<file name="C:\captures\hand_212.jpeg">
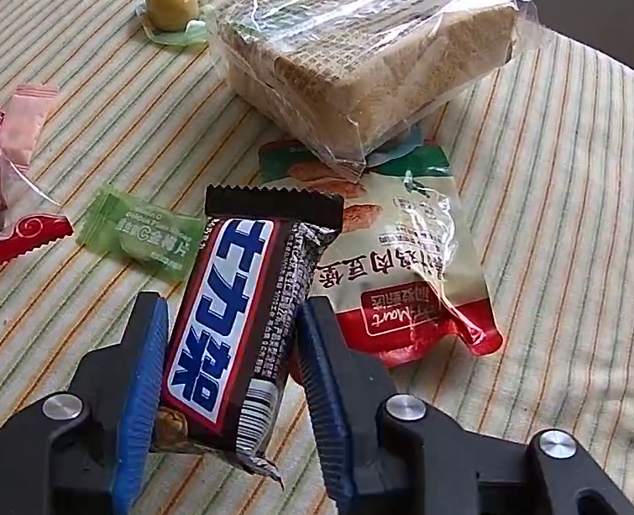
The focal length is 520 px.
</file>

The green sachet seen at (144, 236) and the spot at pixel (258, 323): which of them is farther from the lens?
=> green sachet seen at (144, 236)
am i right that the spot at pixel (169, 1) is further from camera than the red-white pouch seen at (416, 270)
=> yes
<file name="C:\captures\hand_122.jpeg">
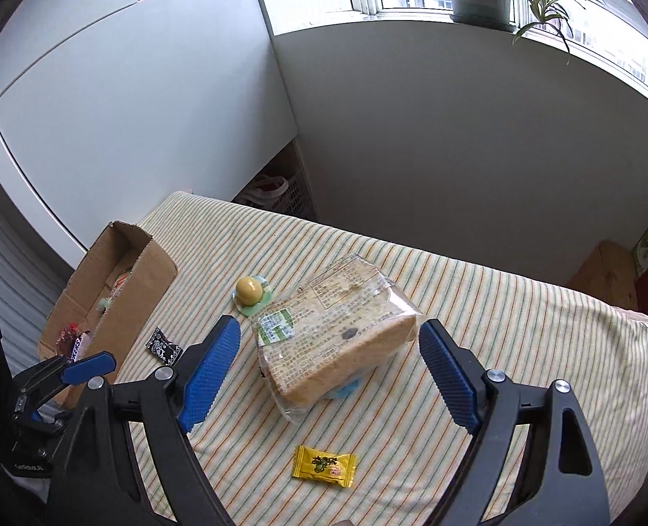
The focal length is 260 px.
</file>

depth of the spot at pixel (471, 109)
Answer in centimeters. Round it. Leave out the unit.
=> 42
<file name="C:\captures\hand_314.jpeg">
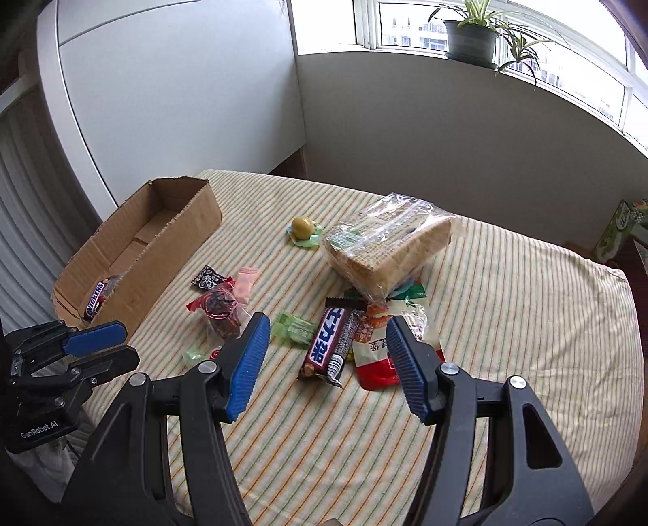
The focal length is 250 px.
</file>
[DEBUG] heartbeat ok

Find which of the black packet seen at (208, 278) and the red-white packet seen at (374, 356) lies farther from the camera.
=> black packet
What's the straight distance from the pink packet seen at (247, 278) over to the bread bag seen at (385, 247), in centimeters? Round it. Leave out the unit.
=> 14
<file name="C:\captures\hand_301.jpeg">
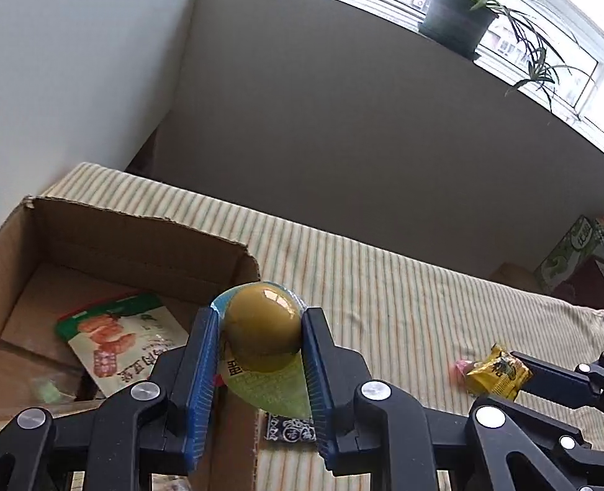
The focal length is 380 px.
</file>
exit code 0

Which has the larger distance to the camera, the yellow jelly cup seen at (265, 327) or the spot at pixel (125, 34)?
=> spot at pixel (125, 34)
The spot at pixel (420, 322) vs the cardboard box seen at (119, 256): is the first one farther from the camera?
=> yes
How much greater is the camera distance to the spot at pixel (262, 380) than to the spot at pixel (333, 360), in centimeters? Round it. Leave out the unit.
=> 2
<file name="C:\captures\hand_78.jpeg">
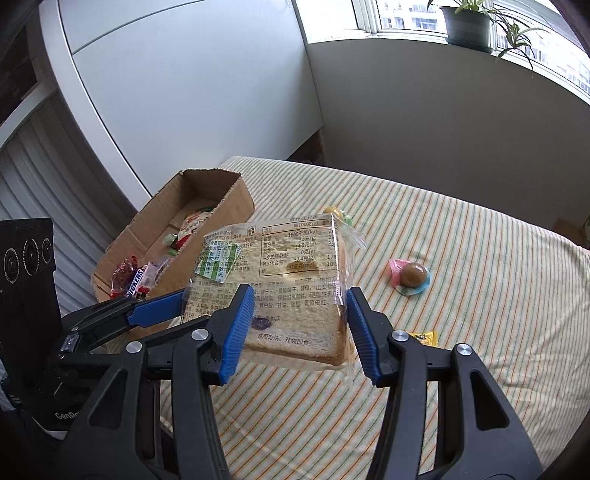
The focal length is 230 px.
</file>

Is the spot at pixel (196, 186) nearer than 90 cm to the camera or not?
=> yes
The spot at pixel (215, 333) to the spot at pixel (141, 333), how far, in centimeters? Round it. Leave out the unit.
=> 21
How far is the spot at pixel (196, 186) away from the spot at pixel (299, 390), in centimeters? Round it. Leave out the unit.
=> 36
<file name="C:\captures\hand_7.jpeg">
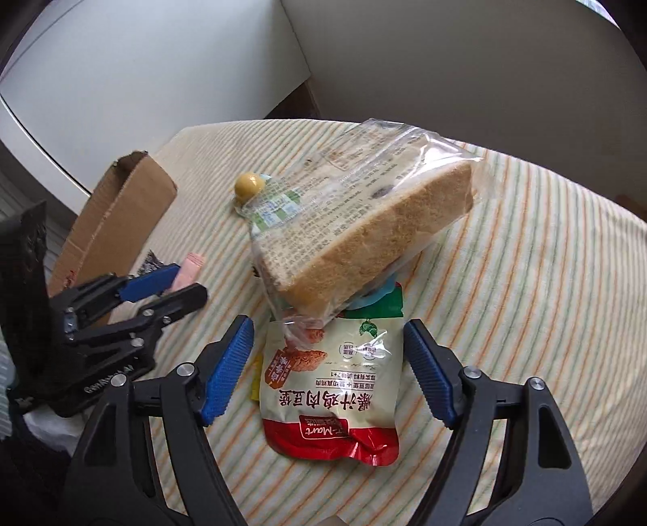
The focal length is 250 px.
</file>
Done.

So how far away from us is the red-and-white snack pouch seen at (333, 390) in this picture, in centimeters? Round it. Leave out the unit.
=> 10
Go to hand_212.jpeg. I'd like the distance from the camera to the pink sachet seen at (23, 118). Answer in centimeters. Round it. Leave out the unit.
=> 19
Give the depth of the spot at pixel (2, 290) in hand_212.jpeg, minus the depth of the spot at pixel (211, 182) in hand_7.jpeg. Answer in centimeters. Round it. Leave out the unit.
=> -8
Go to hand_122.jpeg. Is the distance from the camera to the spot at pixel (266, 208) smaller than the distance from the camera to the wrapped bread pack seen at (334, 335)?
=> no
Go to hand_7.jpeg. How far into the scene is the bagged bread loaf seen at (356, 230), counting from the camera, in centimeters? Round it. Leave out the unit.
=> 9
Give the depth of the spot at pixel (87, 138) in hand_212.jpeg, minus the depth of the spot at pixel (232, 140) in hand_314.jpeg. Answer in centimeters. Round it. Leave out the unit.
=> -32
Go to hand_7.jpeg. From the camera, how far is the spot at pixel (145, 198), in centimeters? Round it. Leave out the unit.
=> 21
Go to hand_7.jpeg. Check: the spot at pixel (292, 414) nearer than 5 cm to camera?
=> no
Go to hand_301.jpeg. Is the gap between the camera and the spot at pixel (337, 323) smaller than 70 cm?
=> yes
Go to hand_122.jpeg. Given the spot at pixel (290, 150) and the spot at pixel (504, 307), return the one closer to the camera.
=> spot at pixel (504, 307)
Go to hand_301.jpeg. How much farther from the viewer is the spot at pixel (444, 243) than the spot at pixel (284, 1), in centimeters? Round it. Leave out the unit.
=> 37
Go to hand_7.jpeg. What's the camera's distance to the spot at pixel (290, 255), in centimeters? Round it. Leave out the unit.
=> 10
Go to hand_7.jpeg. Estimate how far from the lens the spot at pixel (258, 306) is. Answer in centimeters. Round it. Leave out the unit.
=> 15
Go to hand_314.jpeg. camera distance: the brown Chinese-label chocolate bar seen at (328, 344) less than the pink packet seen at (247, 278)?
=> yes
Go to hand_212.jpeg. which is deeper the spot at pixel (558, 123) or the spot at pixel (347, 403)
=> spot at pixel (558, 123)
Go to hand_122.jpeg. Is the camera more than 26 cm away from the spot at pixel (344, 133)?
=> yes
